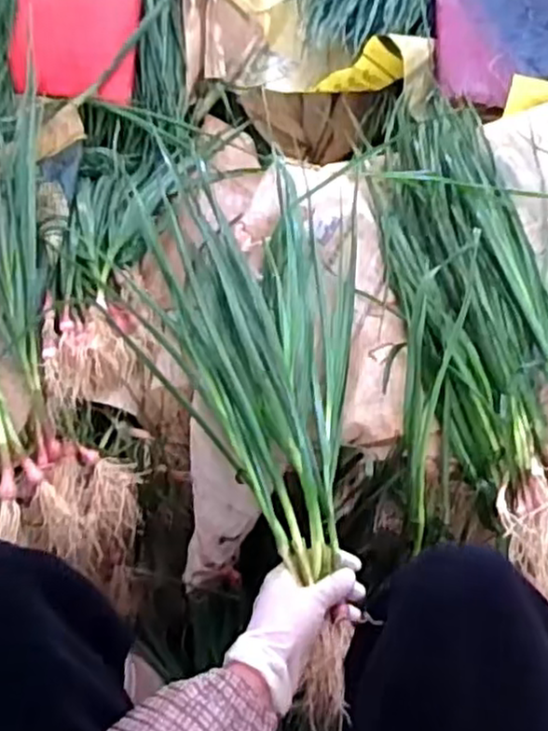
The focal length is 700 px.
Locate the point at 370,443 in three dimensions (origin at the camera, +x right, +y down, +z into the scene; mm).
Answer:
(101, 79, 715)

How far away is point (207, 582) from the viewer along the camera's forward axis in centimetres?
71.4

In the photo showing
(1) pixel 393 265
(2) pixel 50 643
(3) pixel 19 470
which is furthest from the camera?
(1) pixel 393 265

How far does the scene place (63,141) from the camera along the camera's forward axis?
94.1 cm

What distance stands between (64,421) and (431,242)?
0.457 m

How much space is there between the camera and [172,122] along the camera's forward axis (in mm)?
955

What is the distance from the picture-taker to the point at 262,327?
714 mm

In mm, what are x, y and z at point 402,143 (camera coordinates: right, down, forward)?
(172, -296, 908)

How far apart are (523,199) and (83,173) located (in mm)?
558

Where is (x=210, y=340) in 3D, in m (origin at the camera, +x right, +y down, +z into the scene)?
(-0.061, -0.025, 0.683)

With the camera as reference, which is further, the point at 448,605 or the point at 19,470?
the point at 19,470

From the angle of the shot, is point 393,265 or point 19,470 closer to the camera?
point 19,470

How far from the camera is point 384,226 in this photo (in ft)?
2.626

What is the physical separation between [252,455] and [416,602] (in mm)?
196

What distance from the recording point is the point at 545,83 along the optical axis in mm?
934

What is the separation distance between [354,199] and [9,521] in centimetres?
49.5

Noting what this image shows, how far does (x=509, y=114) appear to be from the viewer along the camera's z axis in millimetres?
927

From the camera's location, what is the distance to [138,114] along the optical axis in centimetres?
96.5

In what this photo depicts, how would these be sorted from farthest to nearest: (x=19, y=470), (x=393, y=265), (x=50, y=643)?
(x=393, y=265) > (x=19, y=470) > (x=50, y=643)

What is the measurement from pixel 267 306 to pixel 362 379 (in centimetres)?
12.7

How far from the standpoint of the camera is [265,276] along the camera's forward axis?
29.28 inches

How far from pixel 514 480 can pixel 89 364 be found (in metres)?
0.441
